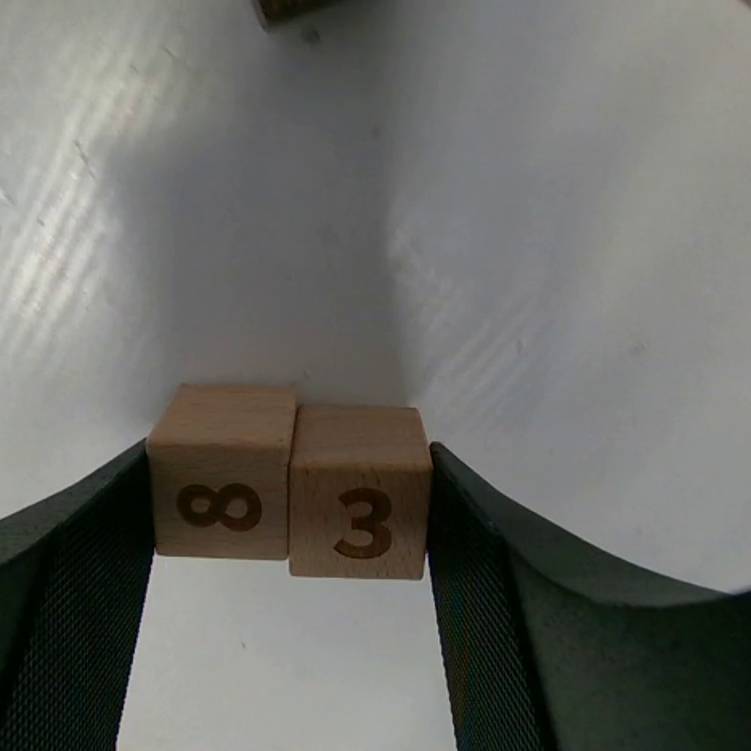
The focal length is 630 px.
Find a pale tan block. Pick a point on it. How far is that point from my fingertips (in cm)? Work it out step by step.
Where the fingertips would meet: at (292, 449), depth ≈ 14.9 cm
Pale tan block: at (360, 459), depth ≈ 12.9 cm
Ahead = object depth - fingertip depth = 12.9 - 14.9 = -2.0 cm
Right of the fingertips ≈ 1.5 cm
Down from the fingertips ≈ 0.0 cm
Distance = sqrt(ahead^2 + right^2 + down^2) = sqrt((-2.0)^2 + 1.5^2 + 0.0^2) = 2.5 cm
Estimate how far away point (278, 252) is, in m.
0.143
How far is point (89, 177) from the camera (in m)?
0.131
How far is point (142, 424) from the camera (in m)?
0.159
